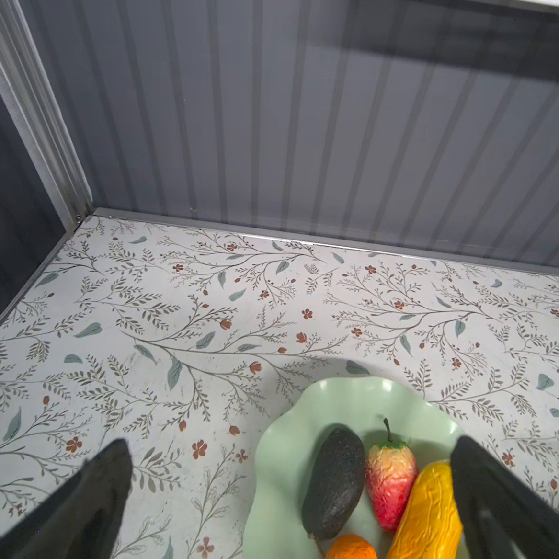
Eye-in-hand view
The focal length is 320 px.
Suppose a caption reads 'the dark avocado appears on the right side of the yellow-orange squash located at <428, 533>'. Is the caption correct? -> no
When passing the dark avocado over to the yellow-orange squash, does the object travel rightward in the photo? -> yes
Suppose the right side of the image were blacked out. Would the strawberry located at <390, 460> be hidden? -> yes
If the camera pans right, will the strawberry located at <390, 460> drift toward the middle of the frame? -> yes
